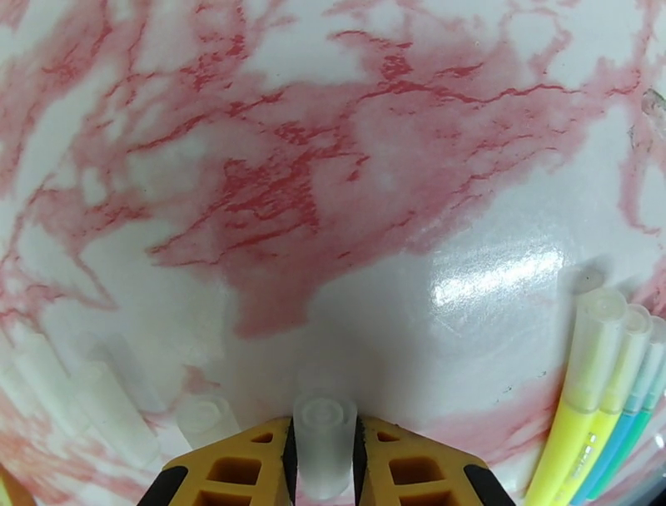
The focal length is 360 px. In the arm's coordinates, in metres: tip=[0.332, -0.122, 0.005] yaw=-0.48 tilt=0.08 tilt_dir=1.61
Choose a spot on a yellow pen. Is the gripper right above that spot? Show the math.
Yellow pen: pixel (602, 306)
Spot straight below the gripper: (334, 431)
Error right in the picture ≈ 0.069 m
Error up in the picture ≈ 0.043 m
Picture right, in the arm's axes = (cos(yaw), sin(yaw)) = (cos(-0.48), sin(-0.48)) = (0.887, -0.462)
Picture up, in the arm's axes = (-sin(yaw), cos(yaw)) = (0.462, 0.887)
Move = error right * picture right + error up * picture up = 0.069 * (0.887, -0.462) + 0.043 * (0.462, 0.887) = (0.081, 0.006) m
New position = tip + move = (0.332, -0.122) + (0.081, 0.006) = (0.413, -0.116) m
Distance to move = sqrt(0.081^2 + 0.006^2) = 0.081 m
Lined up (within 0.02 m)? 0.081 >= 0.02, so no
